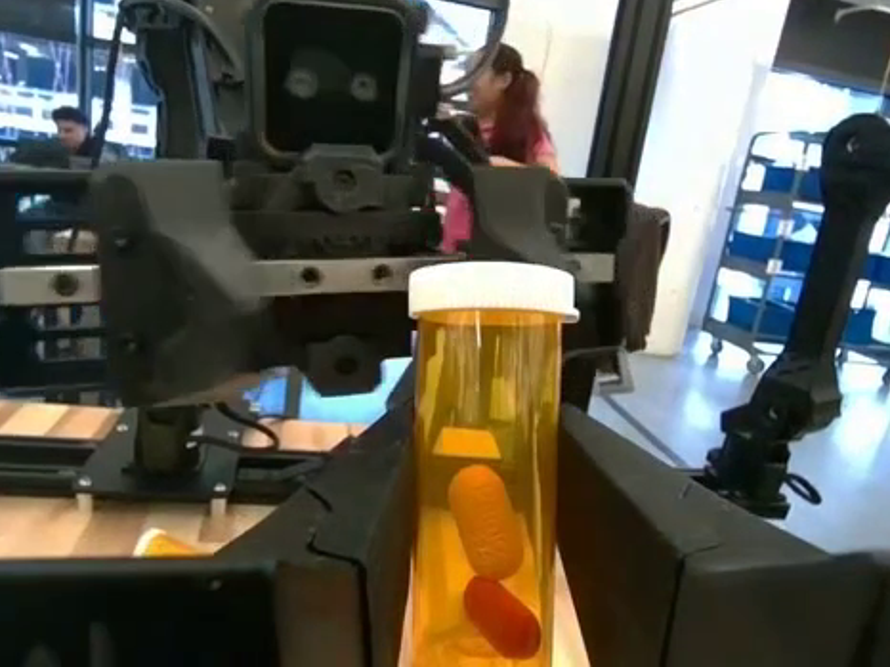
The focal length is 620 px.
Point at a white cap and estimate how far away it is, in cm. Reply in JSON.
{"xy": [461, 285], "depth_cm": 9.0}
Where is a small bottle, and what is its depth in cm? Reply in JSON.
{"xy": [491, 306], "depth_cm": 9.0}
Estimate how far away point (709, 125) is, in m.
4.065
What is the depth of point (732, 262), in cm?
450.7
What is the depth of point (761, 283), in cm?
444.8
